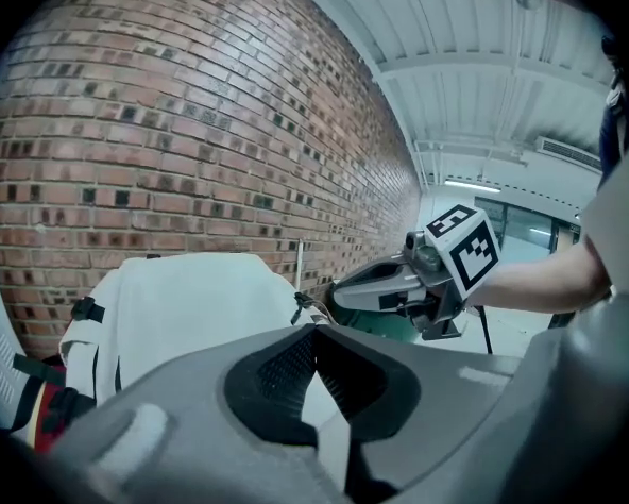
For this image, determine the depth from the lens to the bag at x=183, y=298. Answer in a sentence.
The bag at x=183, y=298 lies at roughly 186 mm from the camera.
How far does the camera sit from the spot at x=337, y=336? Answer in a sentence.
From where the picture was taken, the spot at x=337, y=336 is about 92 mm away.
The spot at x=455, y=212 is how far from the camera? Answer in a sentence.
From the viewpoint of this photo, the spot at x=455, y=212 is 144 mm away.
